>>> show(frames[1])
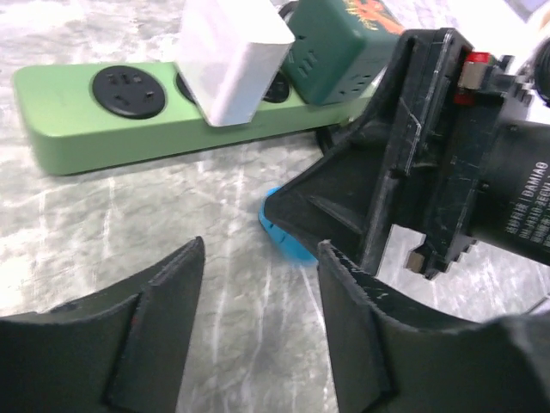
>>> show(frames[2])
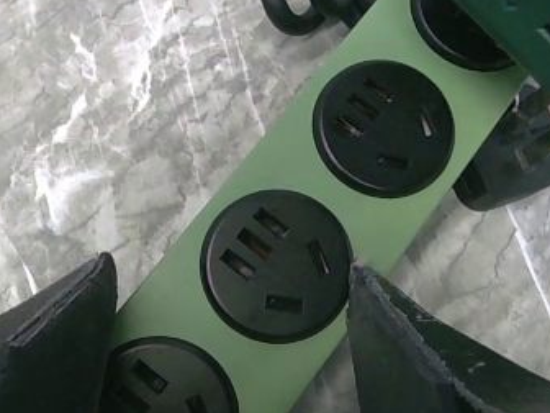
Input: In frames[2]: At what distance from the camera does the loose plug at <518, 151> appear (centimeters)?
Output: 19.8 centimetres.
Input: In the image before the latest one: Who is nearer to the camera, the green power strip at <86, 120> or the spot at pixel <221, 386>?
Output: The green power strip at <86, 120>.
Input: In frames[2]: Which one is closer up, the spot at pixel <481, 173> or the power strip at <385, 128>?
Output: The power strip at <385, 128>.
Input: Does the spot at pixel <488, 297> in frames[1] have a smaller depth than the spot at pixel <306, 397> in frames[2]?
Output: No.
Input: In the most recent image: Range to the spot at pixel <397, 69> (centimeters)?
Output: 16.9 centimetres.
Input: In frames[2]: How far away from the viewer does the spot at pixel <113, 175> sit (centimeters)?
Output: 19.9 centimetres.
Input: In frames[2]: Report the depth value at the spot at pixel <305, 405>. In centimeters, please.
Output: 18.3 centimetres.
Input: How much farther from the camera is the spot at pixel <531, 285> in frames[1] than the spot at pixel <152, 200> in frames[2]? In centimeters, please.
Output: 21.8 centimetres.
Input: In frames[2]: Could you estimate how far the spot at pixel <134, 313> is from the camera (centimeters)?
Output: 14.9 centimetres.
